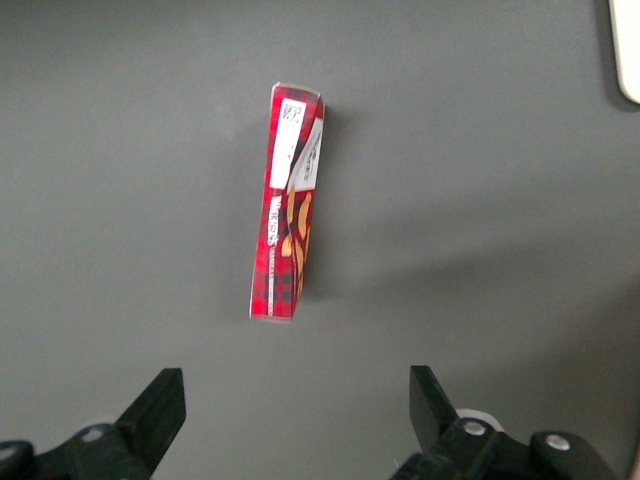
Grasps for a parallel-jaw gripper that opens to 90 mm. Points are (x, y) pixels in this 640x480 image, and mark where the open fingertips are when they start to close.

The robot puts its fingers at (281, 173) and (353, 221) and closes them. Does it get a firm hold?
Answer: No

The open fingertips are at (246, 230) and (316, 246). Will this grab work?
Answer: Yes

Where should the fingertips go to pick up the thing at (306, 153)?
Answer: [[244, 182], [318, 226]]

